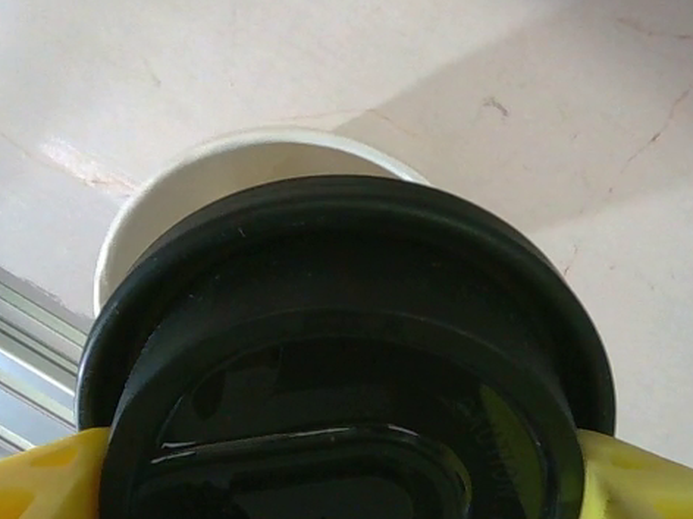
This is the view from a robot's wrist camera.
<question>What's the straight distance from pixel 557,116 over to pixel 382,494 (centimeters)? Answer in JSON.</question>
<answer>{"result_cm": 17.0}</answer>
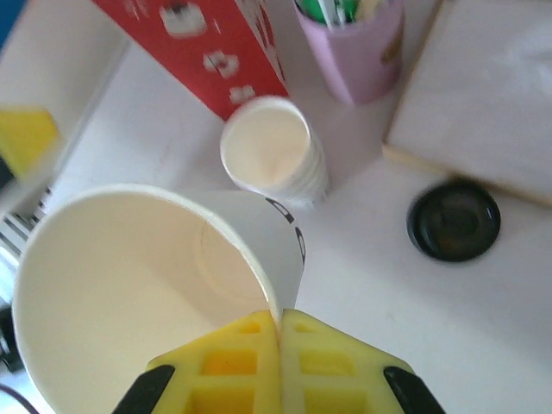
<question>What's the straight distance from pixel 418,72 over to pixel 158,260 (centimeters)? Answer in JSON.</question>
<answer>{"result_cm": 38.1}</answer>
